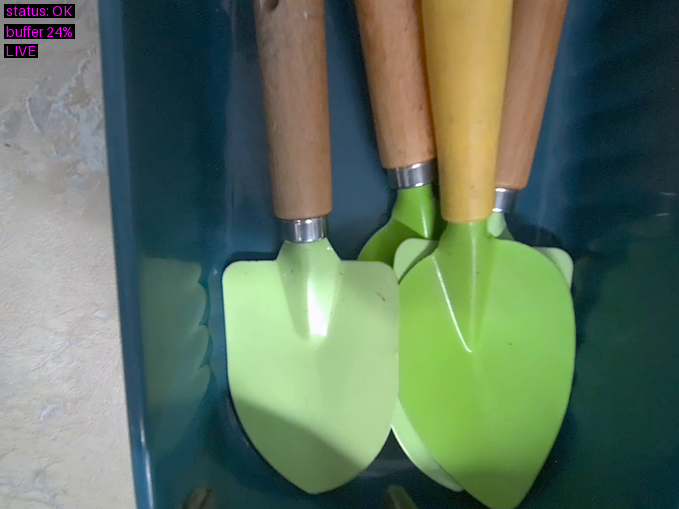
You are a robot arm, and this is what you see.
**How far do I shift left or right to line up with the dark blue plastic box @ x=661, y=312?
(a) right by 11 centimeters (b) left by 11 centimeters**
a

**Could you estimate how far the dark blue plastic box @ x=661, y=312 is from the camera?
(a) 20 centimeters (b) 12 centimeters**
b

